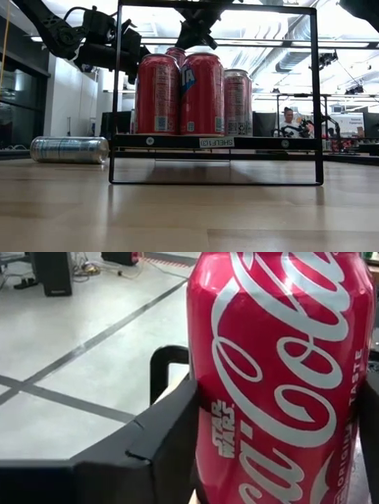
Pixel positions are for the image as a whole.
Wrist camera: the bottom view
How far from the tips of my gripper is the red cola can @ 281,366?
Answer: Estimated at 2.7 cm.
